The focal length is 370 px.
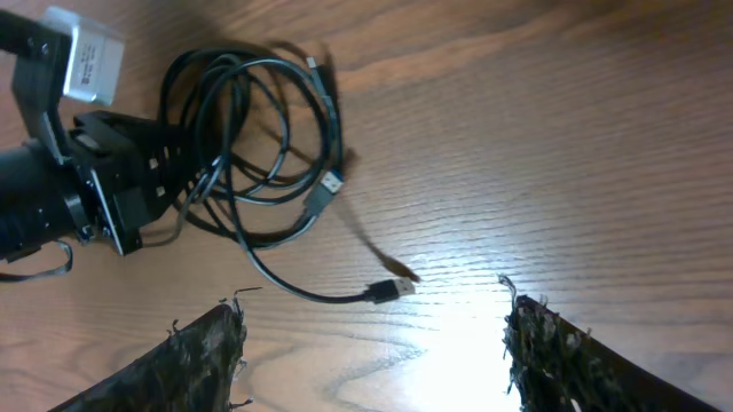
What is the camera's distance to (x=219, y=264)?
0.335 metres

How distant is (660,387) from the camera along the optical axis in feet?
0.182

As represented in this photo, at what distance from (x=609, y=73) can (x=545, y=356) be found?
0.174 meters

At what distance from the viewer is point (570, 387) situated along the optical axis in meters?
0.072

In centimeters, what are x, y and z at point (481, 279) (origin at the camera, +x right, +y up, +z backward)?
(7.7, -4.9, -24.0)

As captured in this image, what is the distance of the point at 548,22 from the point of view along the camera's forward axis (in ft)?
0.645

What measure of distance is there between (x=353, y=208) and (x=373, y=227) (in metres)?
0.020

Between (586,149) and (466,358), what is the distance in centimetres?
15.5

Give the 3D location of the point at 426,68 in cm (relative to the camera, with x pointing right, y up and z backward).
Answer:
(3.9, 8.3, -22.7)

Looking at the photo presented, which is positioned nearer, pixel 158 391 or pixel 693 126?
pixel 158 391

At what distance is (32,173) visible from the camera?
200mm

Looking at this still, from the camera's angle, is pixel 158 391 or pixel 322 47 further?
pixel 322 47

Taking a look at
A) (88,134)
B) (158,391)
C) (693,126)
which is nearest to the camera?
(158,391)

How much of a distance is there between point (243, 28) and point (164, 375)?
0.268 m

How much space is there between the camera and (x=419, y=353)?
270 millimetres

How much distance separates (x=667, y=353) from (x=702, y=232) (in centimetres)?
7.1

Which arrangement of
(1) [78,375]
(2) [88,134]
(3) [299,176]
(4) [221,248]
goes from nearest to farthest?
(2) [88,134] < (3) [299,176] < (4) [221,248] < (1) [78,375]

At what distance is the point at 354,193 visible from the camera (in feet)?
0.869

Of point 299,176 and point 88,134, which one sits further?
point 299,176

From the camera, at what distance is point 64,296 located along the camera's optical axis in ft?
1.500

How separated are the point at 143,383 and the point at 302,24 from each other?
246mm

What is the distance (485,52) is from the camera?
0.695 feet

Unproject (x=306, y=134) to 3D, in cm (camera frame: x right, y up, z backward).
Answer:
(-4.1, 5.1, -27.1)
